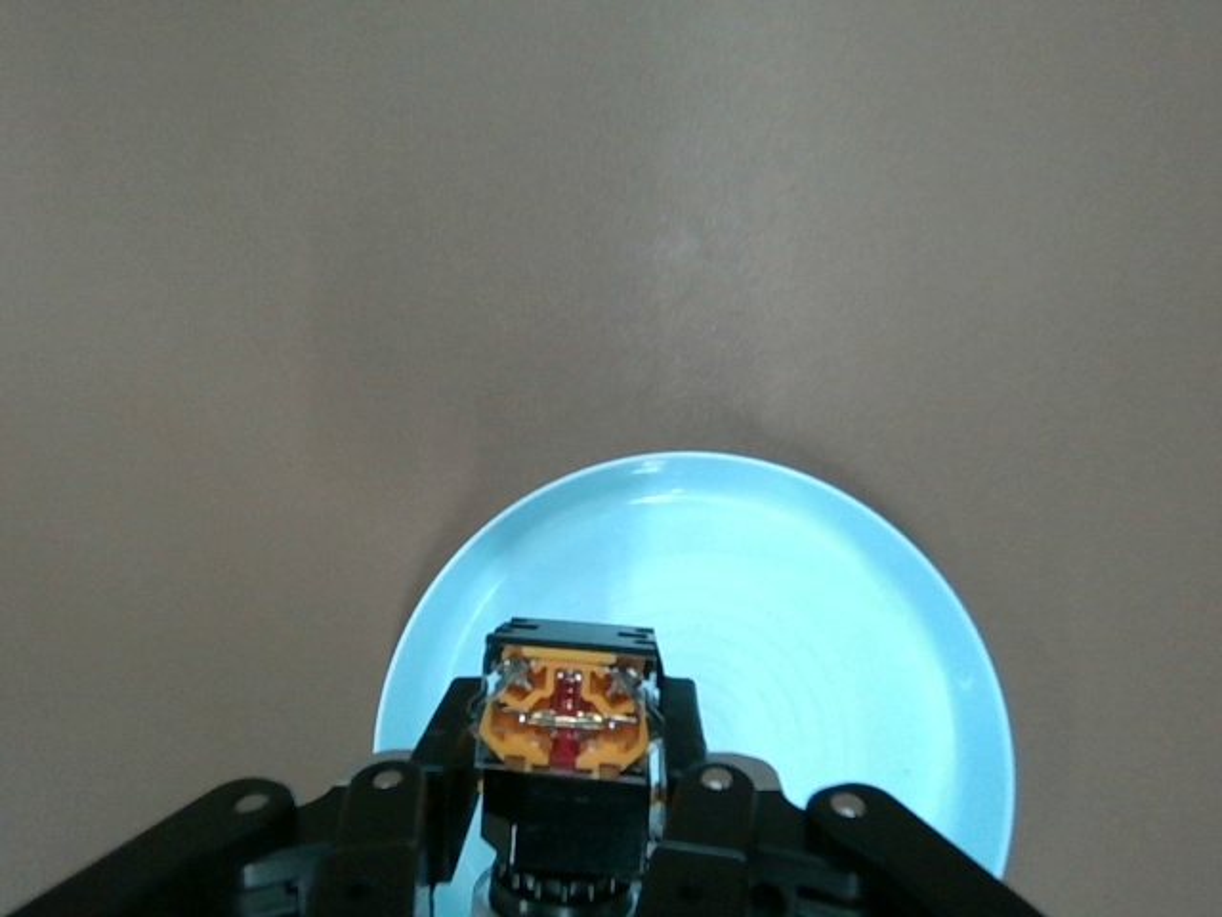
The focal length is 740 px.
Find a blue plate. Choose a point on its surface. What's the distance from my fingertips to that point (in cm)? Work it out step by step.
Where the fingertips would meet: pixel (570, 746), depth ≈ 16.4 cm
Blue plate: pixel (837, 663), depth ≈ 22.7 cm
Forward = object depth − fingertip depth = 22.7 − 16.4 = 6.3 cm
Right of the fingertips ≈ 7.8 cm
Down from the fingertips ≈ -0.2 cm
Distance = √(forward² + right² + down²) = √(6.3² + 7.8² + (-0.2)²) = 10.0 cm
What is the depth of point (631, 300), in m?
0.241
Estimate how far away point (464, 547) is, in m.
0.219
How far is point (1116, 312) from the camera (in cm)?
23.4
